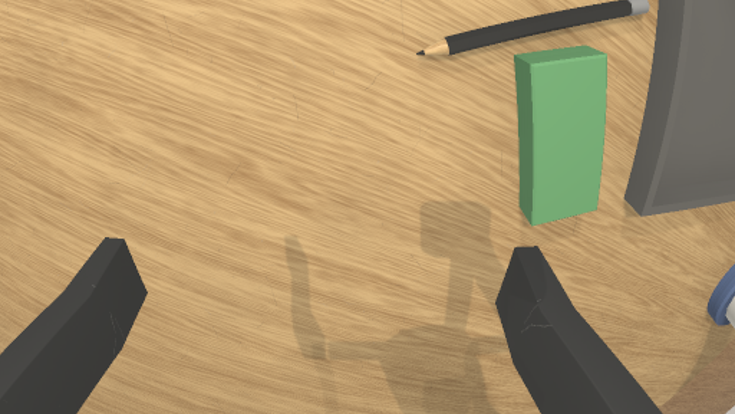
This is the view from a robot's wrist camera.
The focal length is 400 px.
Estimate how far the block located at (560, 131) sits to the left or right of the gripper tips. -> right by 4.2 inches
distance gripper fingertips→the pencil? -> roughly 5.8 inches
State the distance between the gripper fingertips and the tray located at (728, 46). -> roughly 10.8 inches
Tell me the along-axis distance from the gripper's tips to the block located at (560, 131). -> roughly 3.5 inches
